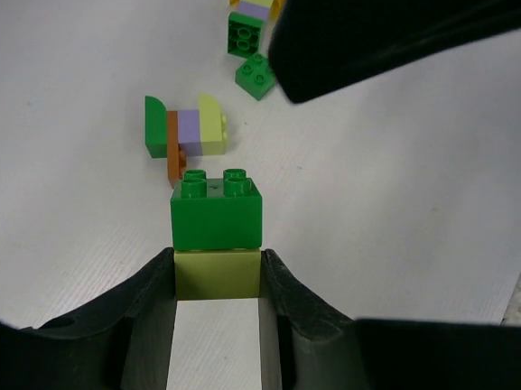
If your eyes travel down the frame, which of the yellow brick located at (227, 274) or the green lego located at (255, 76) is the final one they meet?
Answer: The yellow brick.
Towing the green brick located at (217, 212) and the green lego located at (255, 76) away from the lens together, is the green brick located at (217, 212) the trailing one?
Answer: Yes.
